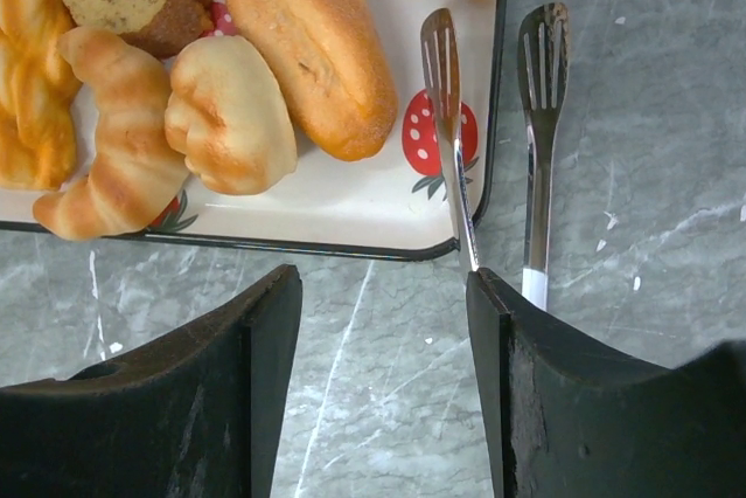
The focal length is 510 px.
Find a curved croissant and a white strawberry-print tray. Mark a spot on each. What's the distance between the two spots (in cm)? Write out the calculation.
Curved croissant: pixel (117, 199), depth ≈ 26.9 cm
White strawberry-print tray: pixel (362, 208), depth ≈ 30.3 cm
Offset across the image ≈ 12.8 cm
Depth offset = 30.3 − 26.9 = 3.4 cm
Total distance = √(offset across the image² + depth offset²) = √(12.8² + 3.4²) = 13.2 cm
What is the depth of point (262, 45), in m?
0.25
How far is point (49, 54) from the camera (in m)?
0.29
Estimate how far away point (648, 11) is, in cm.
28.8
